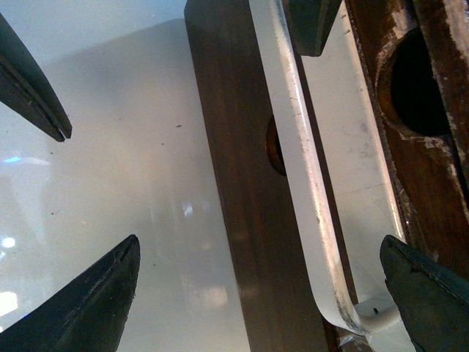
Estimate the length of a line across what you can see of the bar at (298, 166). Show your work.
Physical size ~ 1.4 cm
Opposite edges: (286, 169), (319, 161)
Size in pixels = sqrt((319 - 286)**2 + (169 - 161)**2) = 34 px
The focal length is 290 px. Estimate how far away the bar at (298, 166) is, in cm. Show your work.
Depth = focal length * physical size / size in pixels = 290 * 1.4 / 34 = 11.9 cm
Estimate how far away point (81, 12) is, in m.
0.25
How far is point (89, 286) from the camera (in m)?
0.07
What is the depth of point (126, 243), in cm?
9.3
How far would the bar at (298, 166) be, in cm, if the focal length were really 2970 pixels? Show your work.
Depth = focal length * physical size / size in pixels = 2970 * 1.4 / 34 = 122.3 cm
